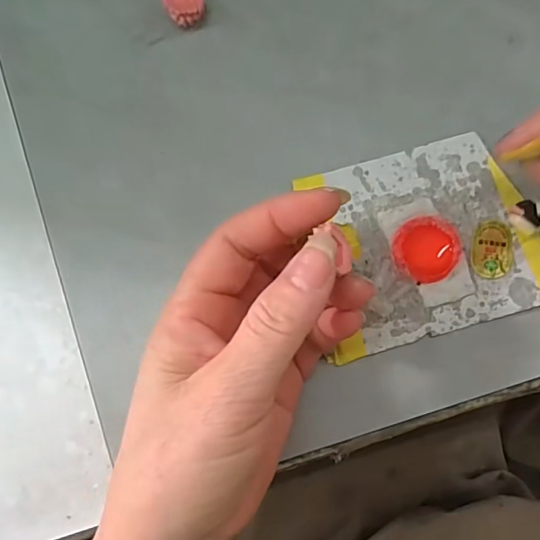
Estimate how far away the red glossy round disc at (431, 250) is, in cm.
22.5
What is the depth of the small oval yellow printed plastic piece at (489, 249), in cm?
22.7
